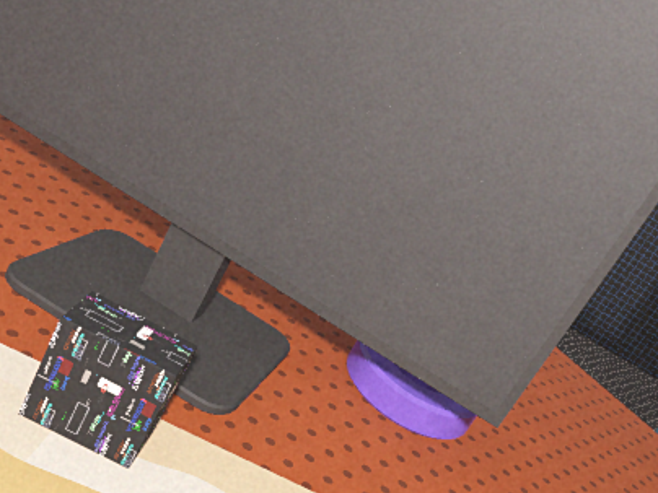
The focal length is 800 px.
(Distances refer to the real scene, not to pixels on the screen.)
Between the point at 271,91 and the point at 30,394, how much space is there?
284mm

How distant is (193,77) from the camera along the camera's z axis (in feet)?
2.164

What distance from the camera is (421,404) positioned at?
0.746 m

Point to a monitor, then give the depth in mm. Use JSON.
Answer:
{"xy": [337, 93], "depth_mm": 627}

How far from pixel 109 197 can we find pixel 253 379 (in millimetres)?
309

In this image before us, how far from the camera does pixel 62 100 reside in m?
0.699

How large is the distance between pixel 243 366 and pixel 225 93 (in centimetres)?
23.2

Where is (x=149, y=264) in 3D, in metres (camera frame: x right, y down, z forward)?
(-0.170, 0.018, 0.781)

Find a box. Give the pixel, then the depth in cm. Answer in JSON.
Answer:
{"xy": [106, 378], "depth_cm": 52.2}

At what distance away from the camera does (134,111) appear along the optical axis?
68.2 centimetres

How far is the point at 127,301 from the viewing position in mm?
707

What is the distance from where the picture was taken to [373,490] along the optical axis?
652mm

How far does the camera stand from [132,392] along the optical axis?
52.3 centimetres

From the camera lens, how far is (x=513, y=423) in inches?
34.59

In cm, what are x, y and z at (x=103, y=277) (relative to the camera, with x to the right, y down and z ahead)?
(-19.6, 2.8, 72.3)

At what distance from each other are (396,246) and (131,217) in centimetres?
35.1
